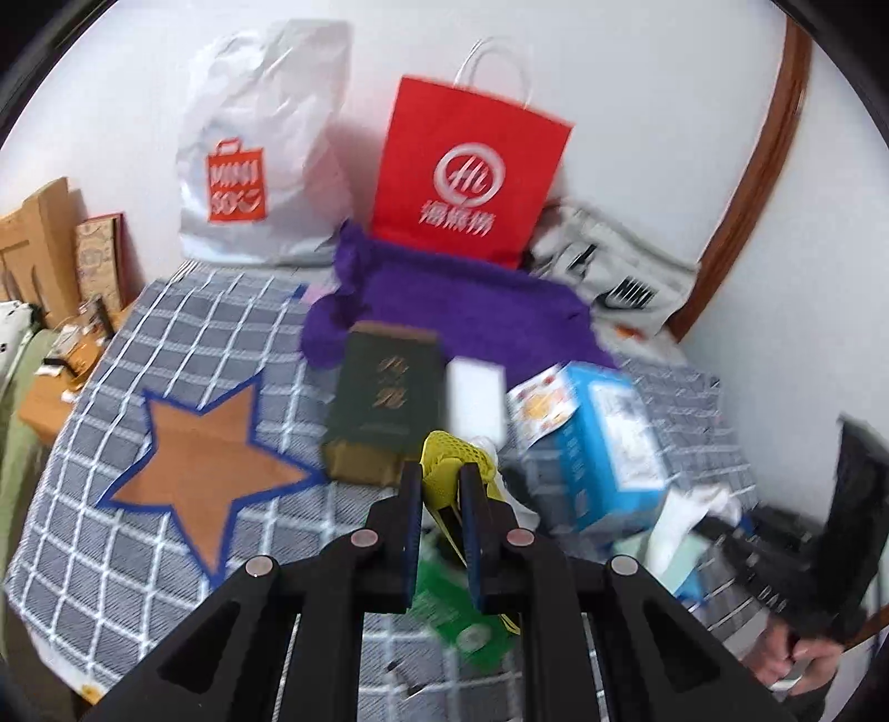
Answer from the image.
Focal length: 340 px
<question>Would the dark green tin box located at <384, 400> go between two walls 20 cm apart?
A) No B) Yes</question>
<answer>B</answer>
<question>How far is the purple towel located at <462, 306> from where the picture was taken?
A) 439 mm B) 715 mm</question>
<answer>A</answer>
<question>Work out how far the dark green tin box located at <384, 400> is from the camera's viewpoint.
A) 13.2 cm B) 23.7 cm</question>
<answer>B</answer>
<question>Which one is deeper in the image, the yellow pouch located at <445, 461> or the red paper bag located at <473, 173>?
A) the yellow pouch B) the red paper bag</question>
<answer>B</answer>
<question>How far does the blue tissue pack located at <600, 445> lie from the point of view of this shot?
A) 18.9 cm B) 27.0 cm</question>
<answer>B</answer>
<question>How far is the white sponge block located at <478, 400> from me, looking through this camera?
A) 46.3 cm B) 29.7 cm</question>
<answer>B</answer>
